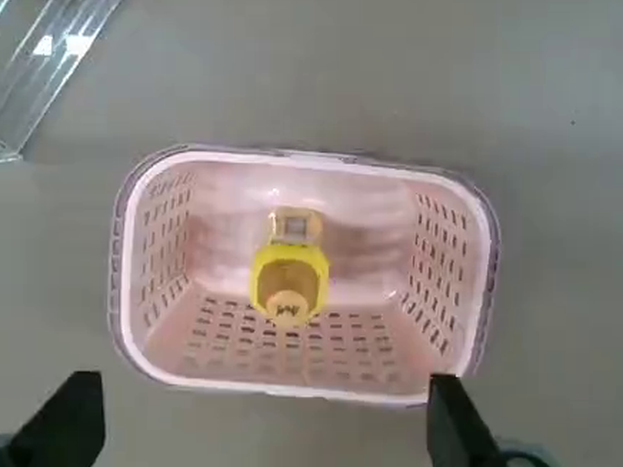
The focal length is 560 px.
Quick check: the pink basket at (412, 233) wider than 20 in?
no
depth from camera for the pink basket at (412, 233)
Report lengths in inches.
I'd say 23.0 in.
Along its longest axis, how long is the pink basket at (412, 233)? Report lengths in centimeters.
It's about 29.9 cm long.
